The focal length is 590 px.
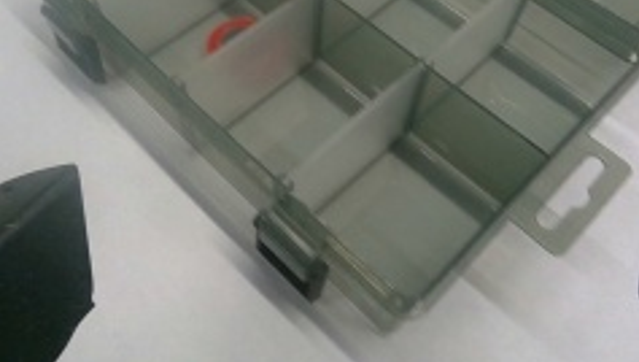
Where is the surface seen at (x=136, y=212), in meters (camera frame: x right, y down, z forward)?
(-0.064, 0.011, 0.205)

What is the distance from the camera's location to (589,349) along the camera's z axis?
19.0 cm

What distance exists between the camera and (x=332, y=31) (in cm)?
21.3

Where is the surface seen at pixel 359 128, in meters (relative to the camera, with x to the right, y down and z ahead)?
(0.012, -0.016, 0.179)

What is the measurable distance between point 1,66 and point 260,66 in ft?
0.360

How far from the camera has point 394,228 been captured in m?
0.204

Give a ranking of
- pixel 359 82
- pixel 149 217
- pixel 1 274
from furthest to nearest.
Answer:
pixel 359 82
pixel 149 217
pixel 1 274

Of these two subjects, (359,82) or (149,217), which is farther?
(359,82)

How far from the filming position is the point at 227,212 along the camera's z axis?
20.6 cm

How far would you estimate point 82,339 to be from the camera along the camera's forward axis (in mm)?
184

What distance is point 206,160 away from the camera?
0.209m

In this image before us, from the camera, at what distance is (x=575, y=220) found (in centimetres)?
17.0

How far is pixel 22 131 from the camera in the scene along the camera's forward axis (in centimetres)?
21.8

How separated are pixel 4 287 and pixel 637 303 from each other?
19.4 cm

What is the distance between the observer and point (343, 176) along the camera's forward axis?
0.660 ft

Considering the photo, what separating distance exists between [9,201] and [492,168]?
0.511ft

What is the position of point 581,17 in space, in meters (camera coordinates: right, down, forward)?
(0.094, -0.059, 0.210)

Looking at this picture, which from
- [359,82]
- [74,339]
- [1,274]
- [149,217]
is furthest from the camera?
[359,82]

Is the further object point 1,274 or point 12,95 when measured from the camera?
point 12,95

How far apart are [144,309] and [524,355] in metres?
0.122

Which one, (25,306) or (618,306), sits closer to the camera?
(25,306)

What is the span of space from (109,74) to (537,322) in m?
0.182

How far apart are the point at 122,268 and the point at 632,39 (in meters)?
0.190
